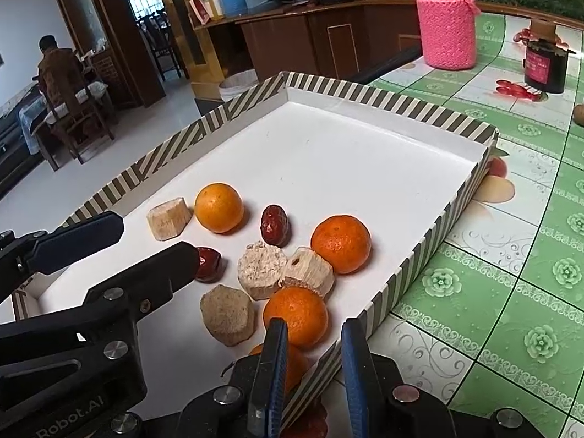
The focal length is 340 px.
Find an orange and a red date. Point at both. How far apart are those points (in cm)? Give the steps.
Orange: at (340, 239), depth ≈ 17.6 cm
Red date: at (273, 224), depth ≈ 20.7 cm
Offset in the image plane ≈ 3.9 cm
Depth offset = 20.7 - 17.6 = 3.1 cm
Distance = √(offset in the image plane² + depth offset²) = √(3.9² + 3.1²) = 5.0 cm
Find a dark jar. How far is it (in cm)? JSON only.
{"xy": [545, 65], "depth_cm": 28.6}
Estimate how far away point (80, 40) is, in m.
3.03
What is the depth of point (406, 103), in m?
0.25
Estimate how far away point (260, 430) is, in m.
0.07
